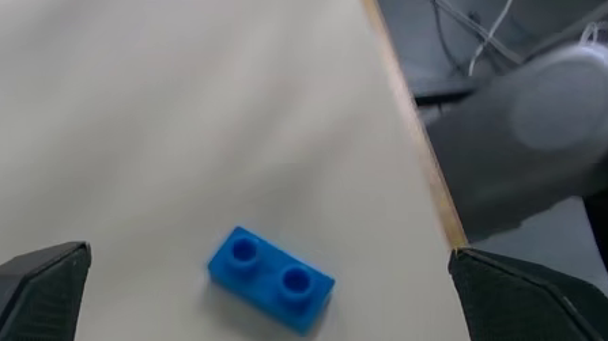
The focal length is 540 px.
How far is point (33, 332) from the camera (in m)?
0.074
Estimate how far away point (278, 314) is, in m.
0.145
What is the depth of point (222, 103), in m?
0.190
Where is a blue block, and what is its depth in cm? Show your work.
Pixel: (286, 288)
Edge pixels: (221, 248), (322, 309)
Apparent size = sqrt((322 - 221)^2 + (309 - 248)^2) = 118 px
True size: about 3.2 cm
Distance from the camera = focal length * true size / apparent size = 540 * 3.2 / 118 = 14.6 cm
